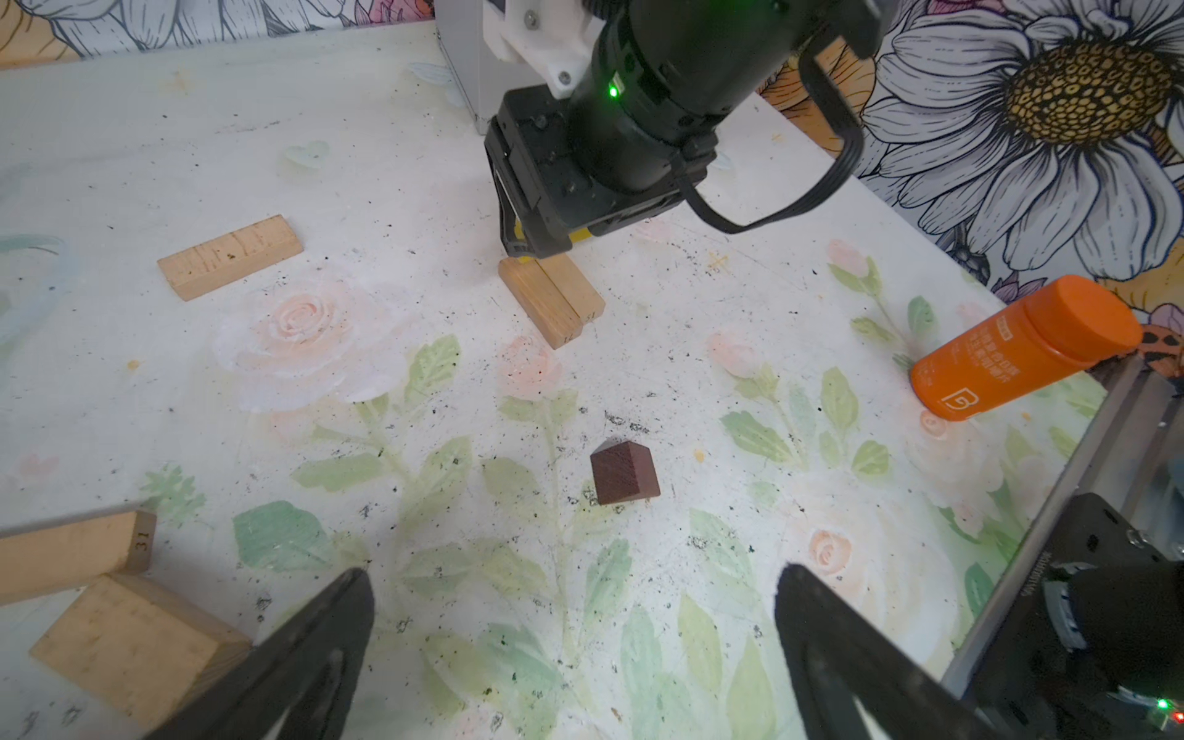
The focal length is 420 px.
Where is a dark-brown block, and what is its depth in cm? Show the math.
Position in the image: (626, 473)
Edge pixels: (593, 477), (654, 466)
Span in the image = sqrt((654 - 593)^2 + (477 - 466)^2) = 62 px
Real span ≈ 3.8 cm
Distance = focal length * real span / span in the image = 420 * 3.8 / 62 = 25.7 cm
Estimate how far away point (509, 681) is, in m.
0.203
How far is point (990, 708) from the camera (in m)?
0.233
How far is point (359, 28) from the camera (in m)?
0.447
